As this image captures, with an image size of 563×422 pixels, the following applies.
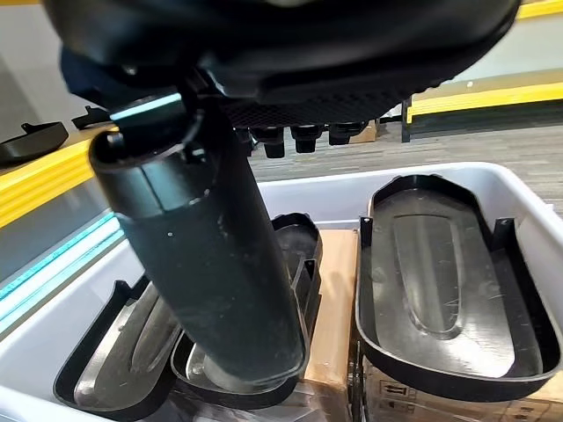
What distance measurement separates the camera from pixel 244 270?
7.4 centimetres

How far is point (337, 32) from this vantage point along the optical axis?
4.7 centimetres

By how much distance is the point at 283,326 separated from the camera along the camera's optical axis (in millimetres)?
88

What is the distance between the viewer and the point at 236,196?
0.067m

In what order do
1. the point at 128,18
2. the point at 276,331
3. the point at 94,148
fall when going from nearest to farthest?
the point at 128,18, the point at 94,148, the point at 276,331

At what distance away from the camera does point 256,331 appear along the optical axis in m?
0.084

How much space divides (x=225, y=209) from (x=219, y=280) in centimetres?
2.0

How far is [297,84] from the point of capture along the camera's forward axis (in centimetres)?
5.5

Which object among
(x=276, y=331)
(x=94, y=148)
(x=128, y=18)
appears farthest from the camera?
(x=276, y=331)

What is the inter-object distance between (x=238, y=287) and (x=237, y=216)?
0.021 metres

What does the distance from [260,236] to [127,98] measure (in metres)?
0.045

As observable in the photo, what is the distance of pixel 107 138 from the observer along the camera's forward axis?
62mm

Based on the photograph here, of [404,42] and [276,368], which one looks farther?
[276,368]

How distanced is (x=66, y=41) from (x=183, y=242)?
1.67 inches

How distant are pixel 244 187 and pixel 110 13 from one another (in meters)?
0.040

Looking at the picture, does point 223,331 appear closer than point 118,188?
No

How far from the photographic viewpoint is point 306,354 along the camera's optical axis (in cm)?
10.1

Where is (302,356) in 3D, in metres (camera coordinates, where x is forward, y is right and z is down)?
(0.099, 0.008, 0.051)

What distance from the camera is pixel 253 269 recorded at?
0.247 feet

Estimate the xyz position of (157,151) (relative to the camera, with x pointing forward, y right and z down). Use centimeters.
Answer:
(5.5, -2.6, -1.4)

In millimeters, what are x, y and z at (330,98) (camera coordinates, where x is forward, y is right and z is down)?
(61, 11, -28)

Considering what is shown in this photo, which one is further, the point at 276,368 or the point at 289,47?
the point at 276,368

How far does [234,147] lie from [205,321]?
5.1 cm
